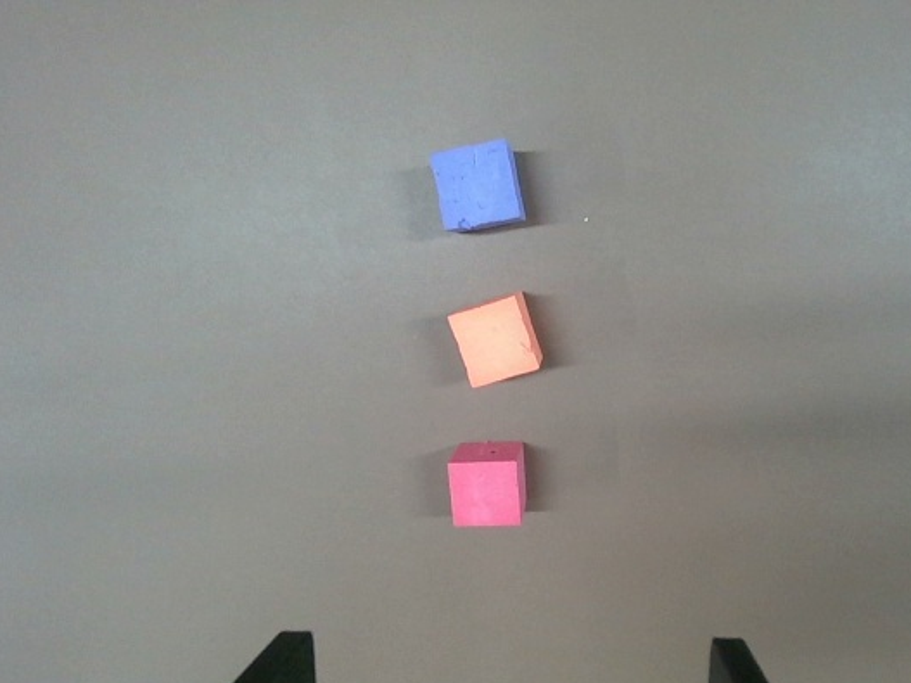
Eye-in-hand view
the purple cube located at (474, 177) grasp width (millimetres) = 62
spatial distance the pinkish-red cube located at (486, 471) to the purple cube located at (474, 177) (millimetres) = 239
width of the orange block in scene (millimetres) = 63
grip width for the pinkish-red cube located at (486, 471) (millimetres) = 64
